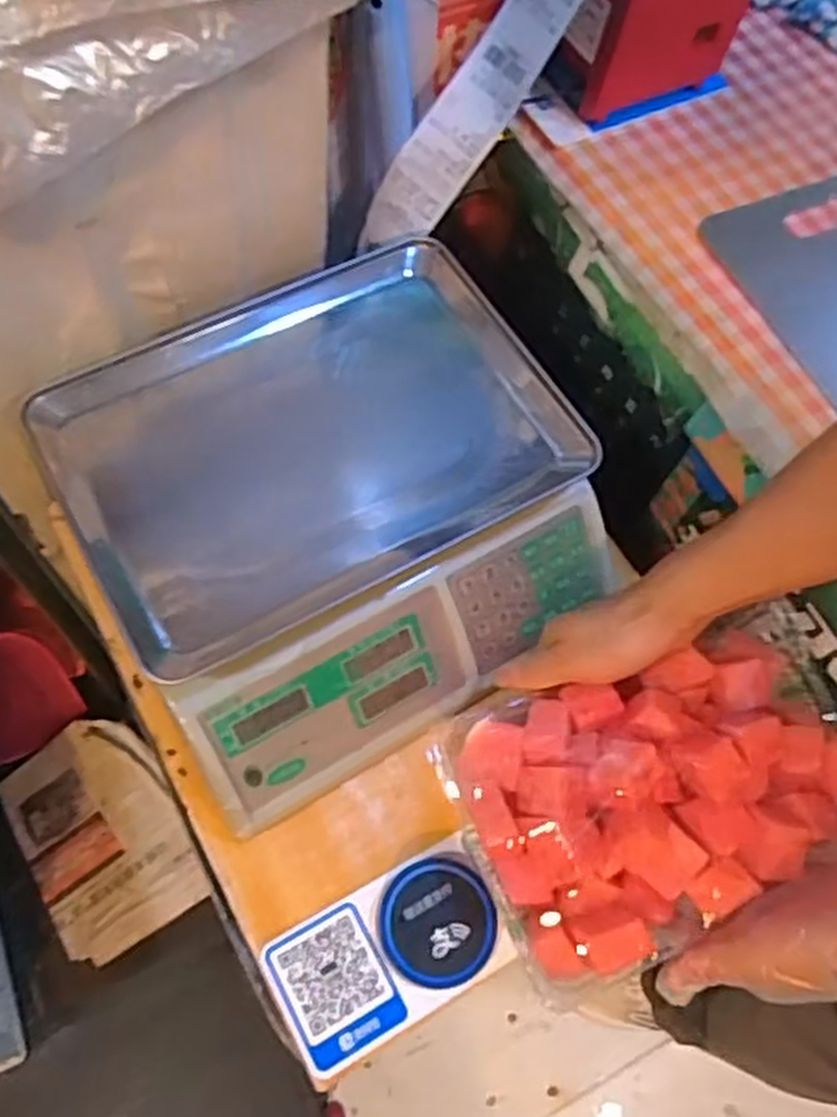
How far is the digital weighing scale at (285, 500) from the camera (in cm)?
60.9
